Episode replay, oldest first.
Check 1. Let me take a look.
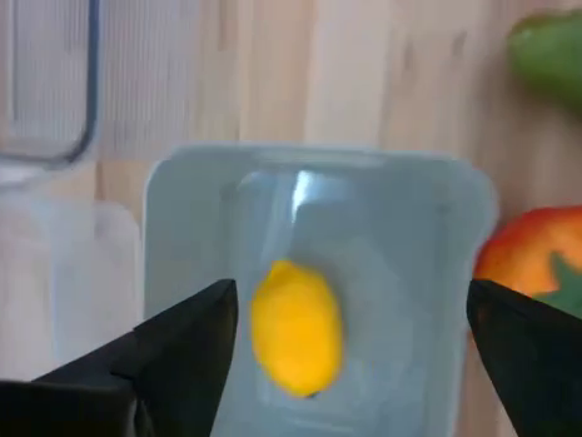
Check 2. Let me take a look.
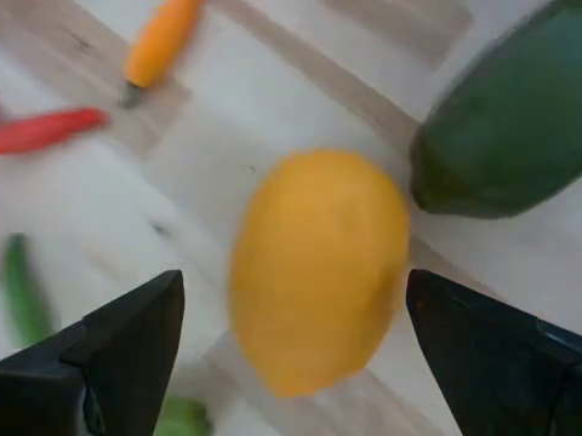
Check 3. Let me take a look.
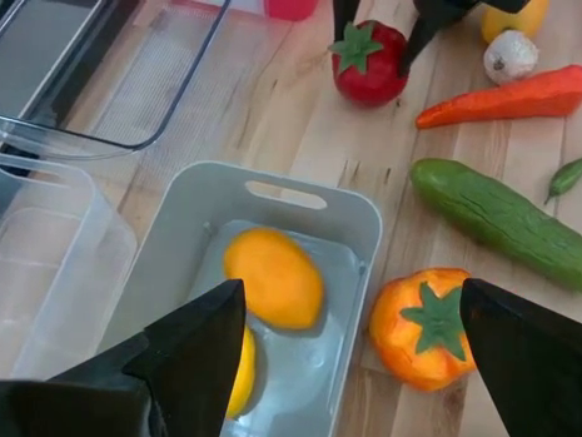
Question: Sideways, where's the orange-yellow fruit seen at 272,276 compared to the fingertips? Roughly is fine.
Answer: left: 38mm

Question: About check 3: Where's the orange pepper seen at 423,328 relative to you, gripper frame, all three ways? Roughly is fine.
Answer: right: 54mm, down: 82mm, forward: 110mm

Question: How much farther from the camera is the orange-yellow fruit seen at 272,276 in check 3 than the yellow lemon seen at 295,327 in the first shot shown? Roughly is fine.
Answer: 57mm

